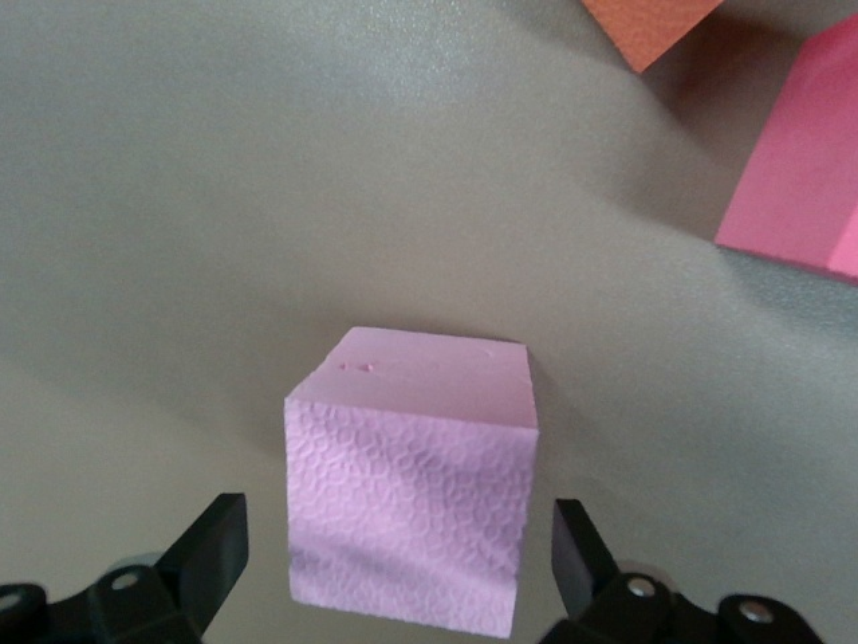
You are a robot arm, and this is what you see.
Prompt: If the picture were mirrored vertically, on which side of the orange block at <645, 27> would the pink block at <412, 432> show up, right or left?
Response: left

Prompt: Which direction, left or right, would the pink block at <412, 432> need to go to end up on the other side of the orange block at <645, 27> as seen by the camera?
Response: right

